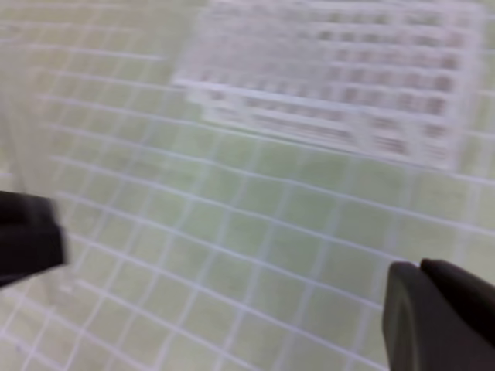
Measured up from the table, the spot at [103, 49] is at 0.0 inches.
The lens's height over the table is 14.1 inches.
